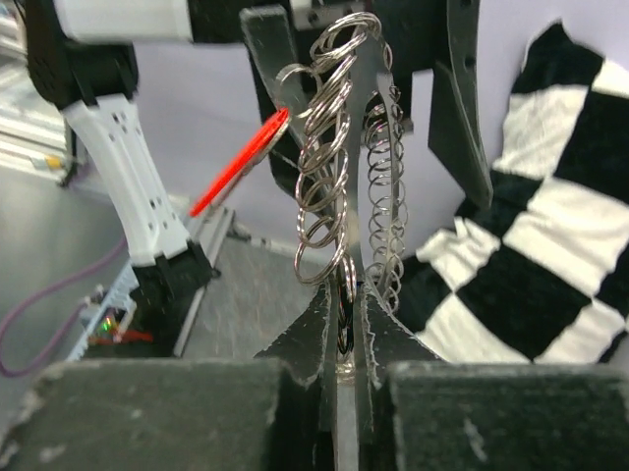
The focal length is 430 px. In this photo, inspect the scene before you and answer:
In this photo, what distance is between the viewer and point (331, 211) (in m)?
0.144

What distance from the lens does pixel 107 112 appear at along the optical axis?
0.487 m

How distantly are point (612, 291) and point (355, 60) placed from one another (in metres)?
0.649

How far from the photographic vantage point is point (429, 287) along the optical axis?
73.3 cm

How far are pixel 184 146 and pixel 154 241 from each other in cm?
34.9

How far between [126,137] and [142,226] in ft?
0.336

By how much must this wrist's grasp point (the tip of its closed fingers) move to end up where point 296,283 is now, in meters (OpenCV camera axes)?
(-0.043, 0.071, 0.642)

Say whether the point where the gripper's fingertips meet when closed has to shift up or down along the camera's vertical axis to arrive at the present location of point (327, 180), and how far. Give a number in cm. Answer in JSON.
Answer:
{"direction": "up", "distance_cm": 3.5}

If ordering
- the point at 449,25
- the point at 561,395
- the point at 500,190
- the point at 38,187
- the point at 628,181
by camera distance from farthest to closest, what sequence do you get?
the point at 38,187 → the point at 500,190 → the point at 628,181 → the point at 449,25 → the point at 561,395

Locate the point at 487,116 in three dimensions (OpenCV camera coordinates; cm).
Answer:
(31.1, -21.3, 73.3)

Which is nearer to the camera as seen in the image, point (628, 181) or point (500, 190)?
point (628, 181)

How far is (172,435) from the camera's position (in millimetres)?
32

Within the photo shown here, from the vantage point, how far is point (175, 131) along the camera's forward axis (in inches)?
31.74

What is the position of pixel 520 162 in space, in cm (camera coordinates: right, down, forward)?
(34.6, -12.3, 68.3)

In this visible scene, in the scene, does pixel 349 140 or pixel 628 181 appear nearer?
pixel 349 140

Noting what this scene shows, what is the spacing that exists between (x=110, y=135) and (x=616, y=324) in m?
0.744

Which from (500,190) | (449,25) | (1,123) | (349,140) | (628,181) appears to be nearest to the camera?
(349,140)

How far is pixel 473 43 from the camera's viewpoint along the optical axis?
233mm

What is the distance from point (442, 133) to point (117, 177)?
0.388 m

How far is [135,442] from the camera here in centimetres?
3.2

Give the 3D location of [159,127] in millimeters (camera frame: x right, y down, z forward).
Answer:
(-281, -199, 806)

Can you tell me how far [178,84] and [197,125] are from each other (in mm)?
74

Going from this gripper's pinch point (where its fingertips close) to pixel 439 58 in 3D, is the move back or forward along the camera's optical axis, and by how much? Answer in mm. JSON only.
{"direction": "forward", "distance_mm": 89}

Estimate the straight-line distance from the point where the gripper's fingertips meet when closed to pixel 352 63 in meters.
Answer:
0.076

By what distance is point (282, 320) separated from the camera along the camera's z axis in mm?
715

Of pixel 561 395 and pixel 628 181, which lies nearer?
pixel 561 395

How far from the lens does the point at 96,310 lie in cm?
62.7
